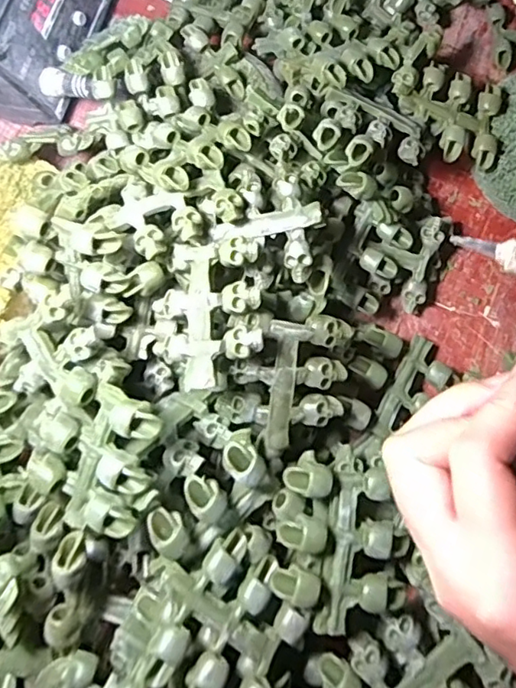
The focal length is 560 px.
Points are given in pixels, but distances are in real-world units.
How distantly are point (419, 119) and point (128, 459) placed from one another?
0.225m

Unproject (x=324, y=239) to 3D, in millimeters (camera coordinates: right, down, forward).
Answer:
(36, -57, 290)

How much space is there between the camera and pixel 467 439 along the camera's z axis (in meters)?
0.206

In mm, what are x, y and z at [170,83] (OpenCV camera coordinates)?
(-51, -148, 298)

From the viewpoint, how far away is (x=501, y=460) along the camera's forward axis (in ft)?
0.655

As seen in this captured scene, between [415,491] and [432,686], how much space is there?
105 millimetres

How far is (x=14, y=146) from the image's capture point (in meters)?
0.322

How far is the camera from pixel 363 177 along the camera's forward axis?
0.270 metres

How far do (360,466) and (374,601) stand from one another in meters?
0.054

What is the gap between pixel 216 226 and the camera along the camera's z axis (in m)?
0.271

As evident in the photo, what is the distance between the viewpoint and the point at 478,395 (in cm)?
23.4

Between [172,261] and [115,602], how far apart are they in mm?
157

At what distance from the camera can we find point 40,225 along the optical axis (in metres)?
0.257

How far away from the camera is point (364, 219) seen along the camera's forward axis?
299 mm

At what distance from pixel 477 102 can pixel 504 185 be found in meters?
0.054

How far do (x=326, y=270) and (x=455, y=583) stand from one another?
5.22 inches

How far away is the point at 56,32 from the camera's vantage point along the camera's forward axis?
0.336m

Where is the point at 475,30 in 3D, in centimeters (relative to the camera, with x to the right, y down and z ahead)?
(15.3, -21.7, 33.4)
